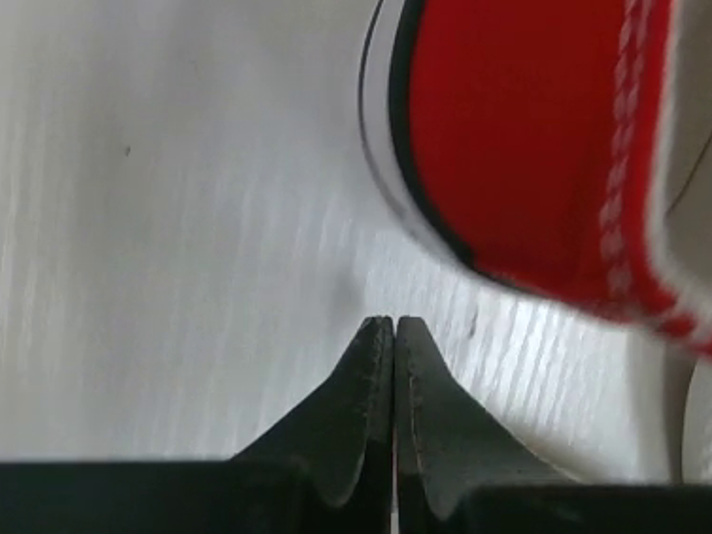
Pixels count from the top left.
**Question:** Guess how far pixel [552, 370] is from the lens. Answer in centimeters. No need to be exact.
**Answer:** 18

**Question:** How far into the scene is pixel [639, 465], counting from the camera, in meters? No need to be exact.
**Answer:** 0.19

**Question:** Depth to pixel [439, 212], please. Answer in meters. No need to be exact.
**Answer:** 0.10

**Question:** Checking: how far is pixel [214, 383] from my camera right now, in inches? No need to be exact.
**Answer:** 6

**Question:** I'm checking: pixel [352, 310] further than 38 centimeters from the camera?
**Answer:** no

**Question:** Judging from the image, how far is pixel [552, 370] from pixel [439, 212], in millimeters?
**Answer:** 90

